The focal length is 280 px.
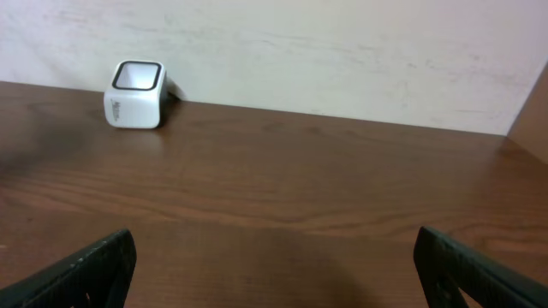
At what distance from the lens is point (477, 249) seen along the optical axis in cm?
32.7

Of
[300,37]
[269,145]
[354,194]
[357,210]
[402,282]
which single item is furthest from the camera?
[300,37]

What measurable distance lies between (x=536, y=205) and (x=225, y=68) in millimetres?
577

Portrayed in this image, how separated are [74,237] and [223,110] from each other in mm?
368

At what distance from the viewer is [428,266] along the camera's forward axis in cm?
8.8

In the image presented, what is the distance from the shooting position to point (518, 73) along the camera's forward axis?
0.56 metres

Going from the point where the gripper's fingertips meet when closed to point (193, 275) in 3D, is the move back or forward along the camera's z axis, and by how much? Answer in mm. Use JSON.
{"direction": "forward", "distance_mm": 166}

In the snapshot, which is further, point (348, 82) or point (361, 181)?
point (348, 82)

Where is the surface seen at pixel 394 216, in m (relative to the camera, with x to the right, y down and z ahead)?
(0.161, 0.083, 0.364)

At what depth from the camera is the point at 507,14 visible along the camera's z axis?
514mm

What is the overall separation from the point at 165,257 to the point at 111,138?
268 millimetres

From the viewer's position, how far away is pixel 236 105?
61.3cm

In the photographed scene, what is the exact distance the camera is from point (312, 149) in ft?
1.61

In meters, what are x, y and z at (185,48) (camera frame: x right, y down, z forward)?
(-0.171, -0.208, 0.550)

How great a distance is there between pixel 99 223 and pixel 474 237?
0.45 metres

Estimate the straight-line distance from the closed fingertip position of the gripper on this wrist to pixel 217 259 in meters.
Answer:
0.20

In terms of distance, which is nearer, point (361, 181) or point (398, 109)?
point (361, 181)

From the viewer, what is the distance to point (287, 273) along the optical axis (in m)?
0.27

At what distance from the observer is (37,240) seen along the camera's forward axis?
275mm

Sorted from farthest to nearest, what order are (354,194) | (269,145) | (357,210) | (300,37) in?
(300,37) > (269,145) > (354,194) > (357,210)

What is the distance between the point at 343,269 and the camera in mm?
283

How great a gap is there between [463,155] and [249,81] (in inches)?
17.67

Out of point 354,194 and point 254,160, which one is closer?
point 354,194

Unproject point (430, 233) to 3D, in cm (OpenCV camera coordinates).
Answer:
(5.1, 2.6, 8.8)

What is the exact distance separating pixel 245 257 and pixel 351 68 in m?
0.44

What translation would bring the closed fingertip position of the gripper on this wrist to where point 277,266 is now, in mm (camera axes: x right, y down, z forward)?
(7, 80, 184)

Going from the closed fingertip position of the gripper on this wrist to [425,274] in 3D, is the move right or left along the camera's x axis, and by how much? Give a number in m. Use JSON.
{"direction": "right", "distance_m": 0.051}
